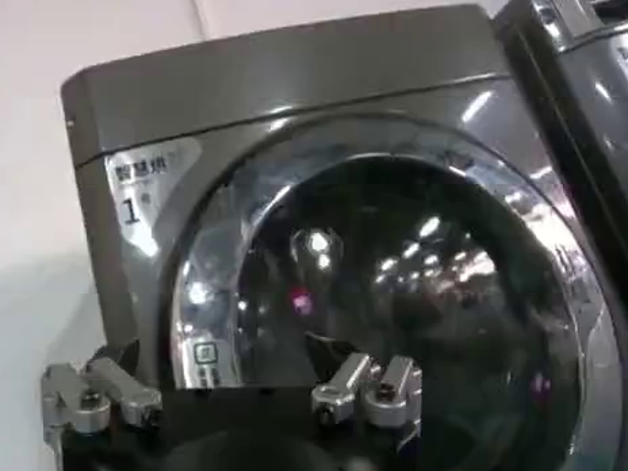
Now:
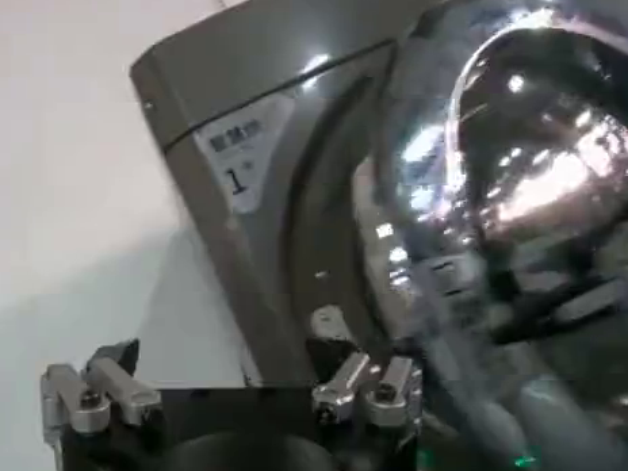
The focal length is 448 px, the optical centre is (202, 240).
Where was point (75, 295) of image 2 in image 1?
[1, 290]
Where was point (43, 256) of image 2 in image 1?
out of view
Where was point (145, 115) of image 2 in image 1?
[67, 132]
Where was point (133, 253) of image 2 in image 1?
[69, 259]
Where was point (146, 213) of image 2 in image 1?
hidden
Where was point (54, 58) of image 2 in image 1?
[33, 56]
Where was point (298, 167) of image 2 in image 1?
[193, 209]
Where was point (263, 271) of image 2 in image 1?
[138, 301]
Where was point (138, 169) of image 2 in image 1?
hidden
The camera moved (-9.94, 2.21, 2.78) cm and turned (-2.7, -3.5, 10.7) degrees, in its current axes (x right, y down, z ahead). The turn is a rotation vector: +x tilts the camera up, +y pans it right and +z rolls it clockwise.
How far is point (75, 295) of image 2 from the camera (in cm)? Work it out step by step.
Match in image 1: (1, 290)
Lens distortion: small
Corrected for the turn = (1, 290) rotated by (2.7, 3.5, -10.7) degrees = (44, 301)
Parallax in x = 44 - 75 = -31 px
Pixels from centre = 44 - 202 = -158 px
Depth = (focal length × move right - pixels from centre × move ahead) / parallax = (448 × (-9.94) - (-158) × 2.78) / (-31) = (-4453.12 - (-439.24)) / (-31) = -4013.88 / (-31) = 129.5 cm
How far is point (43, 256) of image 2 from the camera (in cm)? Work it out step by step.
Match in image 1: out of view, so can't triangulate
Estimated depth ≈ 131.5 cm
